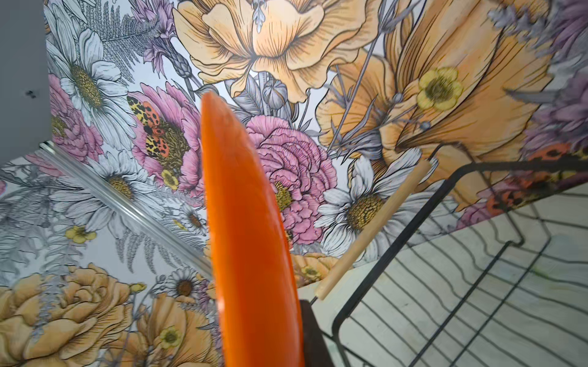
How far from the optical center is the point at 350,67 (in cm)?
33.4

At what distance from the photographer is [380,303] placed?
445mm

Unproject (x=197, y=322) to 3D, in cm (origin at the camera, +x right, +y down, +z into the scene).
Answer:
(-31.9, 42.4, 72.8)

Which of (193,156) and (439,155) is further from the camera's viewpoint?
(193,156)

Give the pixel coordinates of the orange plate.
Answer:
(251,238)

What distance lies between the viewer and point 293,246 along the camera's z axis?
62.2cm

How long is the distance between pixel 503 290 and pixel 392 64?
1.163ft

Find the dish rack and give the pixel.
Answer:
(477, 286)

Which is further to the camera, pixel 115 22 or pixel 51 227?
pixel 51 227

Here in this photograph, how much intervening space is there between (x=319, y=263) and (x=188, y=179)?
455 mm

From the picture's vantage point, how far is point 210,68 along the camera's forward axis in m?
0.41

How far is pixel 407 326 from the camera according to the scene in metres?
0.07

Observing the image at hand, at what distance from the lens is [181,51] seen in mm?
409

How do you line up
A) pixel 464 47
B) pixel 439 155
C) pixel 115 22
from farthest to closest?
pixel 115 22, pixel 439 155, pixel 464 47

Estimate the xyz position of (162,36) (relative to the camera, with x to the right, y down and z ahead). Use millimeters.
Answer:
(-247, -292, 404)

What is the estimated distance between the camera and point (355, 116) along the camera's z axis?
1.218ft

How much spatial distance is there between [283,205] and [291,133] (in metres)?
0.19

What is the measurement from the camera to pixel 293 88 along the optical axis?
37.8 cm

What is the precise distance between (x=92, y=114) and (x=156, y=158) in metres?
0.20
